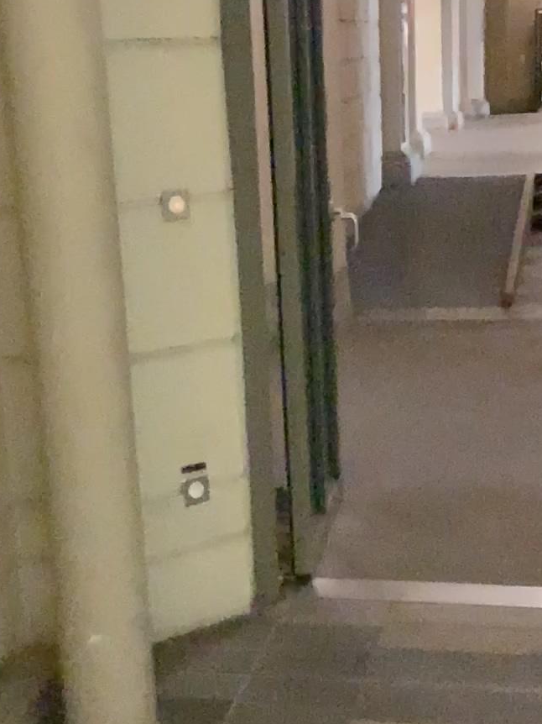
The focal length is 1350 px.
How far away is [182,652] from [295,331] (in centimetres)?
99

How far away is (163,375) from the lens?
3.54 metres

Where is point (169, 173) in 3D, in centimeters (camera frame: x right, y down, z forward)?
(-26, -49, 350)

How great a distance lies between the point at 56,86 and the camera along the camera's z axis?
9.17ft

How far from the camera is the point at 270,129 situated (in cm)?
382

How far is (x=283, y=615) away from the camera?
12.7ft

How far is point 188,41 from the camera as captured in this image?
11.4ft

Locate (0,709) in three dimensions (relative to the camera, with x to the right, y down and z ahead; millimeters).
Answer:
(-684, 876, 3376)

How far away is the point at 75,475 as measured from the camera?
299 cm

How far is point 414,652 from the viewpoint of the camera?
11.7 feet

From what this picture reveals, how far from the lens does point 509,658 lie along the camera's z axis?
3.49m

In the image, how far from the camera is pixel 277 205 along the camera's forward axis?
3858 mm

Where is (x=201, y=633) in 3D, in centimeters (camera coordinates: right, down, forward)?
(-20, 76, 376)
